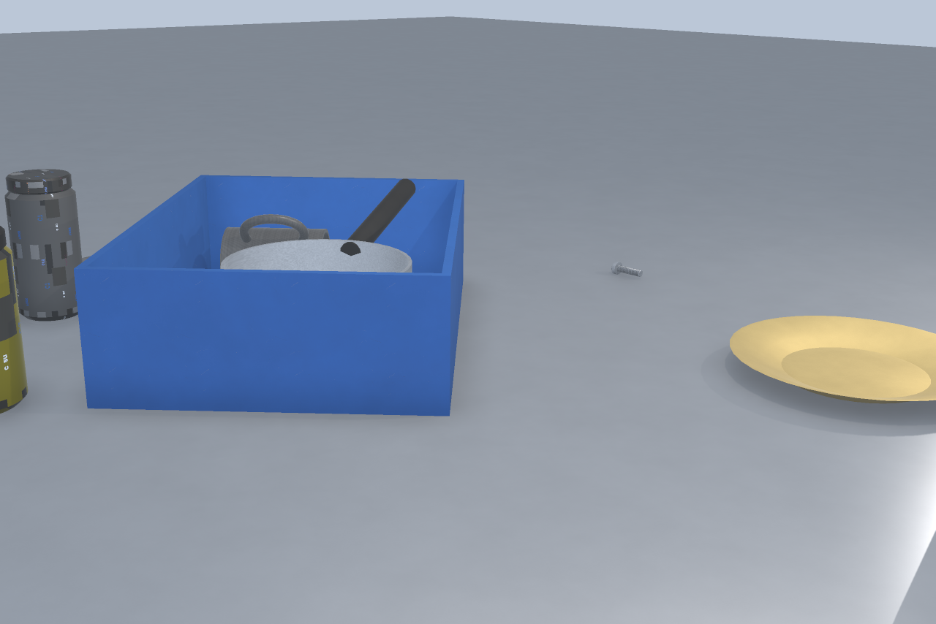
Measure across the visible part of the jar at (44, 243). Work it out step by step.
Real size ≈ 15.2 cm
Edge pixels: (37, 169), (52, 320)
Size in the image = √((52 - 37)² + (320 - 169)²) = 152 px
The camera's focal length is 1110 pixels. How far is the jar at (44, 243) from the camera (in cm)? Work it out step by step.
Depth = focal length × real size / size in the image = 1110 × 15.2 / 152 = 111.0 cm
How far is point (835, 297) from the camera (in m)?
1.251
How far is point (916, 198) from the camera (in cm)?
178.7
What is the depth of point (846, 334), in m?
1.093
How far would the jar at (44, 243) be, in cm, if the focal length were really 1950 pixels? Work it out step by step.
Depth = focal length × real size / size in the image = 1950 × 15.2 / 152 = 195.0 cm
